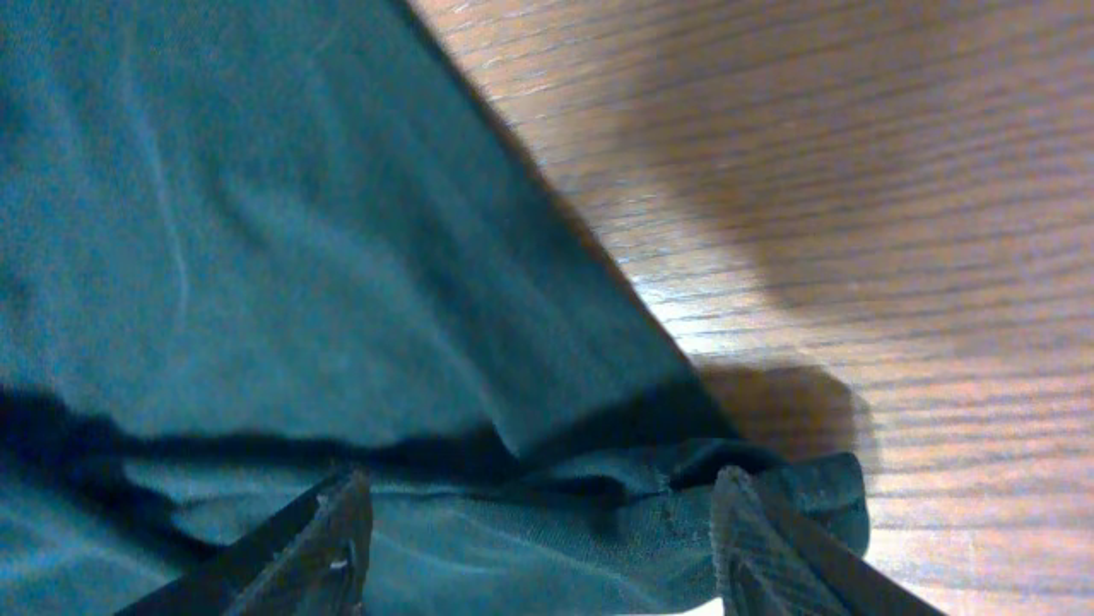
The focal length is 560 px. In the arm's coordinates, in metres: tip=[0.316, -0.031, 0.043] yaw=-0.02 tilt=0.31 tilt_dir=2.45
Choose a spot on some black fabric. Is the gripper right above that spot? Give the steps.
Black fabric: at (310, 296)
Spot straight below the gripper: (592, 390)
Error right in the image ≈ -0.083 m
Error up in the image ≈ 0.020 m
Image right, in the arm's axes = (cos(yaw), sin(yaw)) = (cos(-0.02), sin(-0.02)) = (1.000, -0.020)
Image up, in the arm's axes = (-sin(yaw), cos(yaw)) = (0.020, 1.000)
Move = error right × image right + error up × image up = -0.083 × (1.000, -0.020) + 0.020 × (0.020, 1.000) = (-0.083, 0.022) m
Target = tip + move = (0.316, -0.031) + (-0.083, 0.022) = (0.233, -0.009) m
Distance to move = √((-0.083)² + 0.022²) = 0.086 m
Lined up (within 0.02 m)? 0.086 ≥ 0.02, so no
